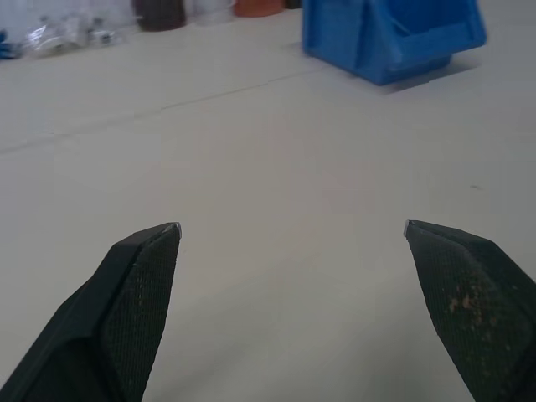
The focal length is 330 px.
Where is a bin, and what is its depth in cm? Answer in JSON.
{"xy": [393, 33], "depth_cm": 29.7}
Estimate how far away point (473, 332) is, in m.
0.069
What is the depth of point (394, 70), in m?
0.310
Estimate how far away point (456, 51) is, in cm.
33.1
